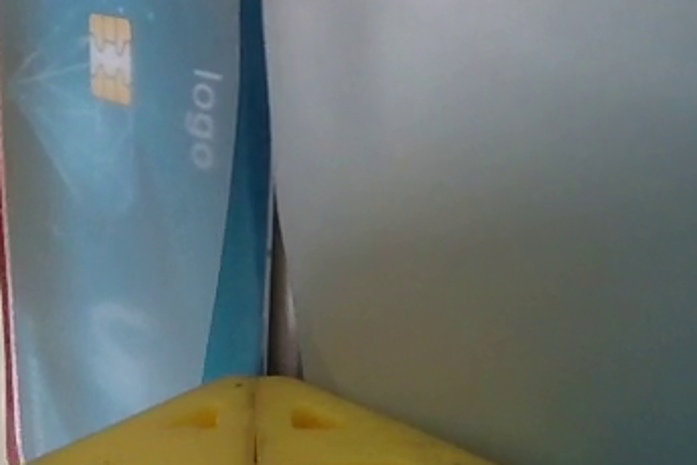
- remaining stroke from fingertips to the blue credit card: 0.9 inches
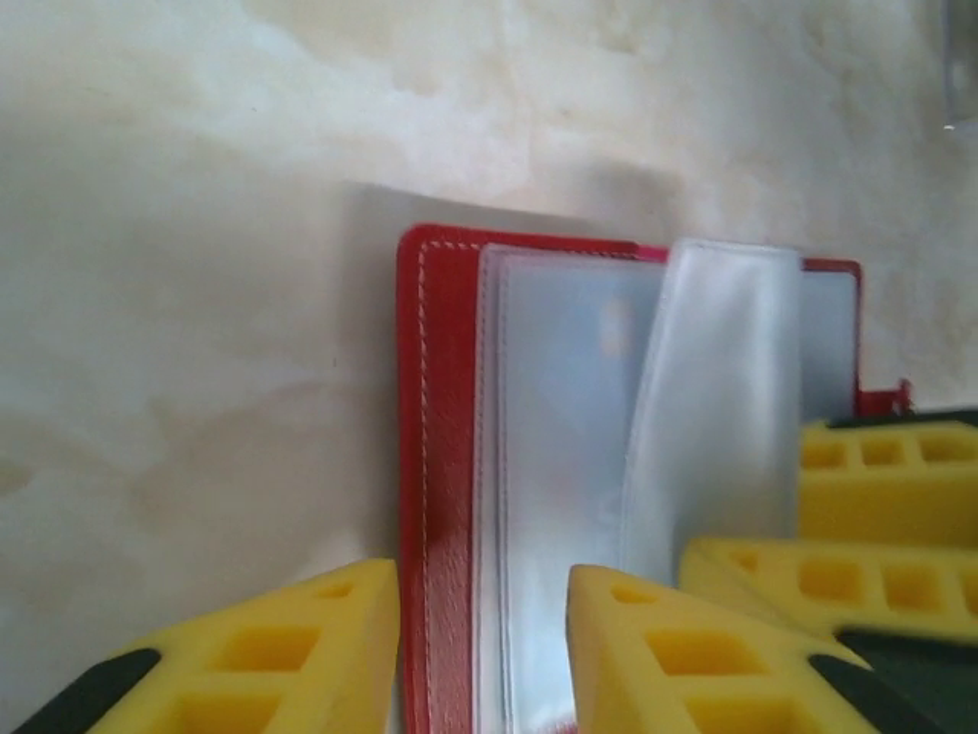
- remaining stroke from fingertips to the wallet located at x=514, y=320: 1.4 inches
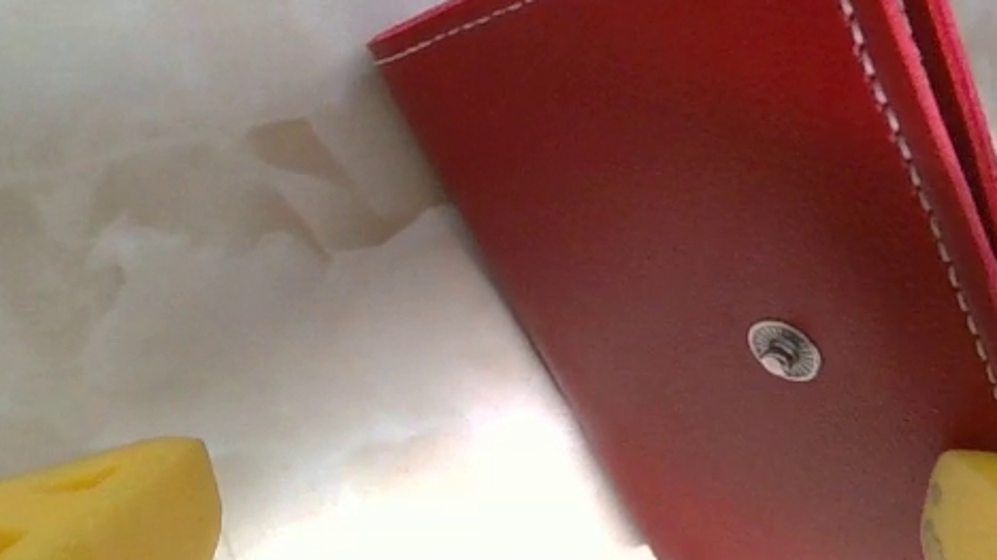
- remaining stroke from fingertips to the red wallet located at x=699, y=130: 0.6 inches
